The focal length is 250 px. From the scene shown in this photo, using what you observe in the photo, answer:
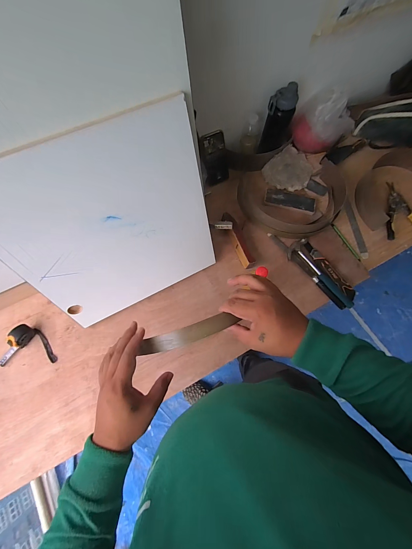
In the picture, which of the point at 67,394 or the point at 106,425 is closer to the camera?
the point at 106,425

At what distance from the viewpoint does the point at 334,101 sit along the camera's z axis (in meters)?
0.778

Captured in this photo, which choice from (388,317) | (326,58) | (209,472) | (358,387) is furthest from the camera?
(388,317)

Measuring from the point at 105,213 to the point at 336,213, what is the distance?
2.488ft

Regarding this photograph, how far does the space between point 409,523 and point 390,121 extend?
1193mm

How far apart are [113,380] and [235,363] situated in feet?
3.361

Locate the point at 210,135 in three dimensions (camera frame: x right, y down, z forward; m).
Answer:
(0.015, -0.444, 0.786)

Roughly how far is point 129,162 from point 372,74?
97.3 cm

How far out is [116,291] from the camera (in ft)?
2.320

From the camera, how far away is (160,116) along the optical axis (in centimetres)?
45.8

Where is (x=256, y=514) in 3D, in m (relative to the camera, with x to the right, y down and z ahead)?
(0.037, 0.174, 0.179)

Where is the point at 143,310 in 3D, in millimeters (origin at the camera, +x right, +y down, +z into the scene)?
(-190, 109, 751)

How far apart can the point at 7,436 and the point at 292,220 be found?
3.426 feet

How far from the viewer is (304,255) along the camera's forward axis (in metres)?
0.799

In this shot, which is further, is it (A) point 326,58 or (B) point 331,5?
(A) point 326,58

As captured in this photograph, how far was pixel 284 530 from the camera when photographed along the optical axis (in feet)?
0.529

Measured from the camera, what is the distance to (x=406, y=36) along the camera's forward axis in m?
0.824

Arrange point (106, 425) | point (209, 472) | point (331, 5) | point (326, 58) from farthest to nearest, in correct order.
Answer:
point (326, 58)
point (331, 5)
point (106, 425)
point (209, 472)

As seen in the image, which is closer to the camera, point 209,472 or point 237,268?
point 209,472

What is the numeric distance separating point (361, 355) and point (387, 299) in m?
1.404

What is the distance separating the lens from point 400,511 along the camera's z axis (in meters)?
0.159

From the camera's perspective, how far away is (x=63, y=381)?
0.686 meters

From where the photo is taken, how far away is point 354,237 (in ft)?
2.809
